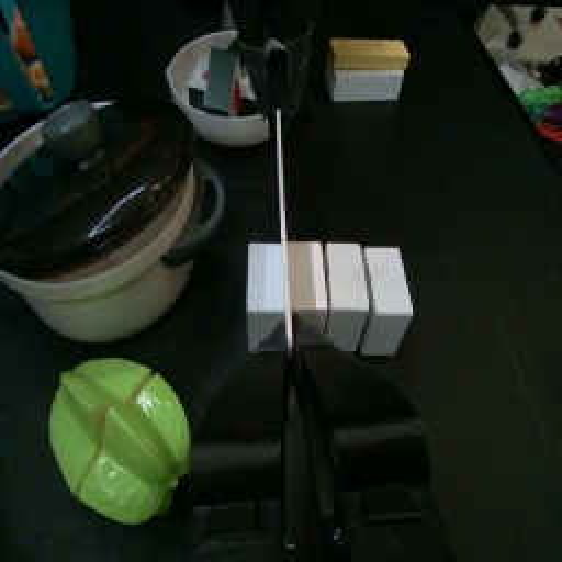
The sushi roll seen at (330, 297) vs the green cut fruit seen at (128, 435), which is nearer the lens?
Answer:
The green cut fruit
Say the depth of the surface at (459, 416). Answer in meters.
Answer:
0.208 meters
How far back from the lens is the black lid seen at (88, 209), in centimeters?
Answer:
16.4 centimeters
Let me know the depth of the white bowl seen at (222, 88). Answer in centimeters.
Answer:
28.4 centimeters
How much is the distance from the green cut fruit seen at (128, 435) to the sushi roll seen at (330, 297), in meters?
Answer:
0.111 meters
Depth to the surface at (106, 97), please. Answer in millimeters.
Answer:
346 millimeters
